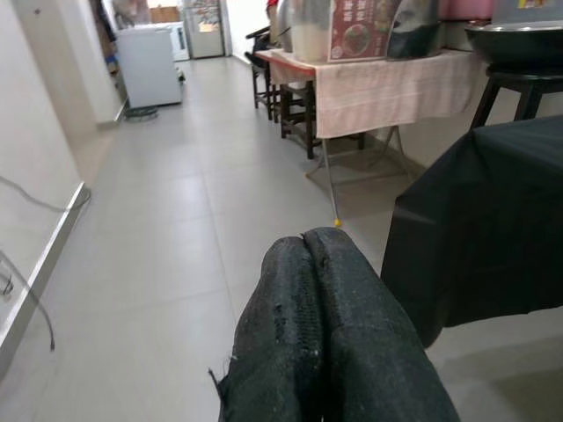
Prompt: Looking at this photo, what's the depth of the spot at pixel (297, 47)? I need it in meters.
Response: About 1.130 m

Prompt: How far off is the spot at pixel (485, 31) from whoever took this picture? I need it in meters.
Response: About 0.904 m

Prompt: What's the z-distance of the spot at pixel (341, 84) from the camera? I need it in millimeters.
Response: About 1047 mm

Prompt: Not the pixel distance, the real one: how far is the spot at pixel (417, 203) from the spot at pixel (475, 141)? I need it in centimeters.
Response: About 12.4 cm

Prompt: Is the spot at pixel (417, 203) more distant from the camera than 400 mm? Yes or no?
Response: Yes

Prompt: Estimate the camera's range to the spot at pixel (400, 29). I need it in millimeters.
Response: About 1034 mm

